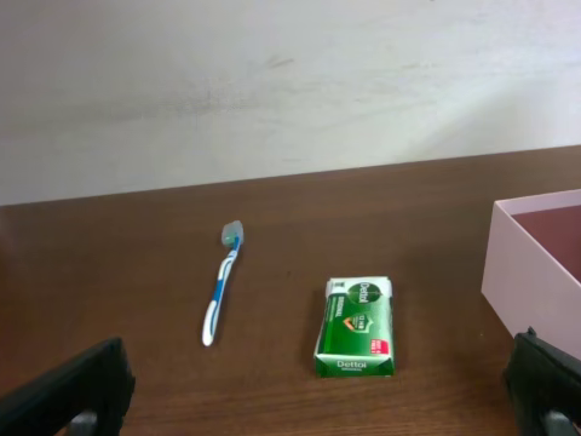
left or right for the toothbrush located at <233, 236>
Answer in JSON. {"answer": "left"}
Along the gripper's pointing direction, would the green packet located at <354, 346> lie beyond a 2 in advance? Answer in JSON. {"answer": true}
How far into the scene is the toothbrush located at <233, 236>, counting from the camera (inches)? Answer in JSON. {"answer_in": 18.2}
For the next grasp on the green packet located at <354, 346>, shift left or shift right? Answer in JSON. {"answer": "right"}
